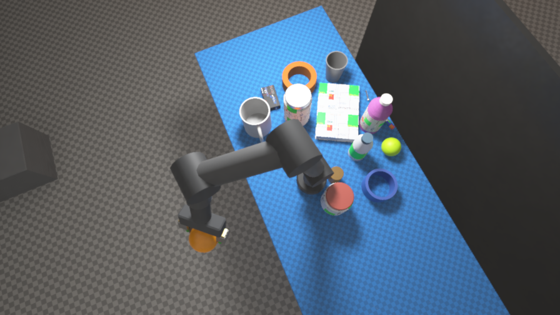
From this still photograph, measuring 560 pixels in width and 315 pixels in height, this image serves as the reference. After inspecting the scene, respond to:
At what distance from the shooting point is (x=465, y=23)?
86.2cm

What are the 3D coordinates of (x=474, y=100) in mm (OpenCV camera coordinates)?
(630, -186, 945)

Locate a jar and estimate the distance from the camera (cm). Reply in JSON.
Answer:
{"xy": [337, 199], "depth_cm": 76.6}

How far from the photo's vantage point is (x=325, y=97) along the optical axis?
94.2 centimetres

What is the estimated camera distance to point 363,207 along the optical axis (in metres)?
0.862

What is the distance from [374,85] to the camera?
151.4 centimetres

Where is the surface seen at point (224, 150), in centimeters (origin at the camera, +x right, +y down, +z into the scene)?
(-35.3, -4.2, 185.8)

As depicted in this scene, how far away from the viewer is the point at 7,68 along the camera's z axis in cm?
208.3

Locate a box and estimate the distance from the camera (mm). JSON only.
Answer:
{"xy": [270, 97], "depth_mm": 953}

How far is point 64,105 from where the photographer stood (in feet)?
6.508

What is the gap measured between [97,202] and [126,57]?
1035 mm

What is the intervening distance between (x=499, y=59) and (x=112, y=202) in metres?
1.977

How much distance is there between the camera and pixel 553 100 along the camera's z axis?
0.717 metres

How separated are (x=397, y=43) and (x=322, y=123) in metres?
0.574

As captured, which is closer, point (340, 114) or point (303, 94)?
point (303, 94)

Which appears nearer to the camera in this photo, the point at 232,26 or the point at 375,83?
the point at 375,83

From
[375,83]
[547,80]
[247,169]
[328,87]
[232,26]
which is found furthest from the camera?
[232,26]

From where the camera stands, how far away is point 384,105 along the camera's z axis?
790mm

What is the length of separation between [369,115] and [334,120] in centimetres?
11.8

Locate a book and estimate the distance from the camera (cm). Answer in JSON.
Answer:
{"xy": [337, 112], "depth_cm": 92.4}
